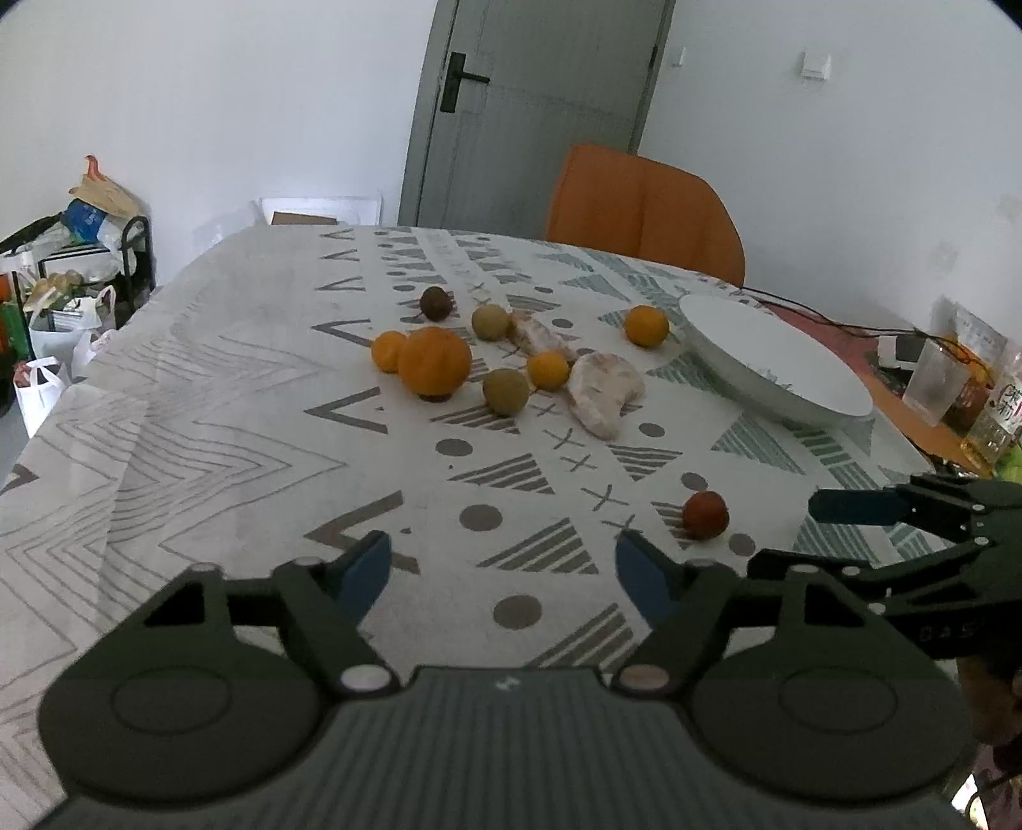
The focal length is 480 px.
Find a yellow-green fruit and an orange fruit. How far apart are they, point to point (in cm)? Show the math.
Yellow-green fruit: at (505, 387), depth ≈ 26.7 cm
Orange fruit: at (647, 327), depth ≈ 38.1 cm
Difference across the image ≈ 13.3 cm
Depth difference = 38.1 − 26.7 = 11.4 cm
Straight-line distance = √(difference across the image² + depth difference²) = √(13.3² + 11.4²) = 17.5 cm
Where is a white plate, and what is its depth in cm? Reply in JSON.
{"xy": [761, 355], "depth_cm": 43.2}
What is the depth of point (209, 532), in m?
0.163
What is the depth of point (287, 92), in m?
1.229
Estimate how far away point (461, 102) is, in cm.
142.7
